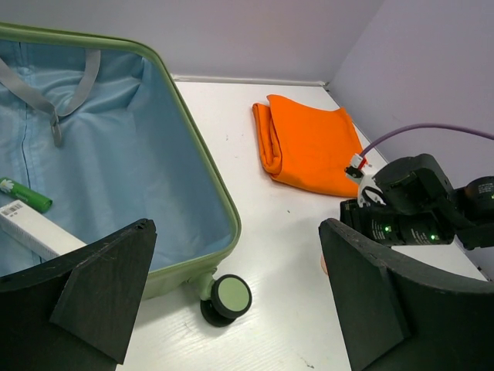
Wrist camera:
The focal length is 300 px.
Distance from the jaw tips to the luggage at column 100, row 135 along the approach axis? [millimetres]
about 311 millimeters

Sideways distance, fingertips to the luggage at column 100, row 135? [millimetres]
245 millimeters to the left

